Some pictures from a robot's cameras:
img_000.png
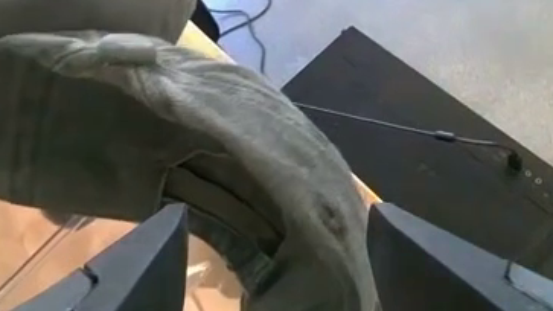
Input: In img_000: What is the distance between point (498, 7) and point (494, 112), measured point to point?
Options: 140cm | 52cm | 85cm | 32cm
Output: 32cm
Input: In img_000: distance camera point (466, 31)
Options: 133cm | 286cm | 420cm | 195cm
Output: 133cm
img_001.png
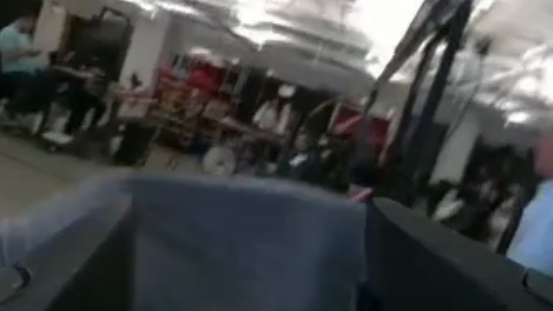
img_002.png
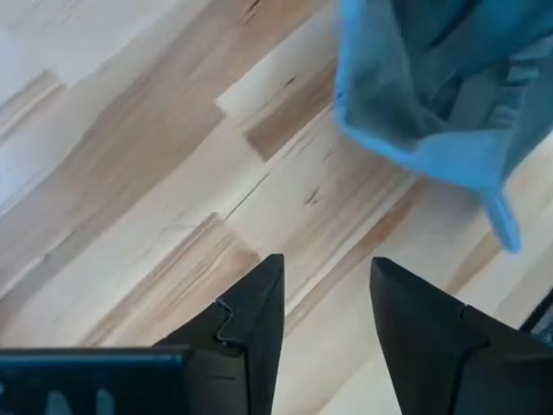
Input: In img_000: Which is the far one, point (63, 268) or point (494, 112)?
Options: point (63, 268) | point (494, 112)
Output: point (494, 112)
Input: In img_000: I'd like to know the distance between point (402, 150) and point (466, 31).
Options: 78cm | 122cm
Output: 78cm
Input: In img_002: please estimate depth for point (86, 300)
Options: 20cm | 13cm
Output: 20cm
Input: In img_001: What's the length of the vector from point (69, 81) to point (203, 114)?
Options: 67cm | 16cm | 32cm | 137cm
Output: 137cm
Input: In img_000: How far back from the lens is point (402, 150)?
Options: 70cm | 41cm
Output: 70cm
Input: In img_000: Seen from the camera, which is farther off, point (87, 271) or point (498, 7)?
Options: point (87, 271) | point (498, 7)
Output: point (498, 7)
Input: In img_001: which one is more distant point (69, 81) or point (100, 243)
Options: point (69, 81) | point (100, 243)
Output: point (69, 81)
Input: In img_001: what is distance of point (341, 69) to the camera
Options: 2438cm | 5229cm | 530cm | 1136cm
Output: 530cm
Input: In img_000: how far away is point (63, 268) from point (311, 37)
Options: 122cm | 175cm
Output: 122cm
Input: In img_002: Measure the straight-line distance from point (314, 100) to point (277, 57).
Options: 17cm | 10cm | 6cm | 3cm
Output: 3cm
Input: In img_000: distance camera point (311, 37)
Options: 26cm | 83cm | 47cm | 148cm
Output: 148cm
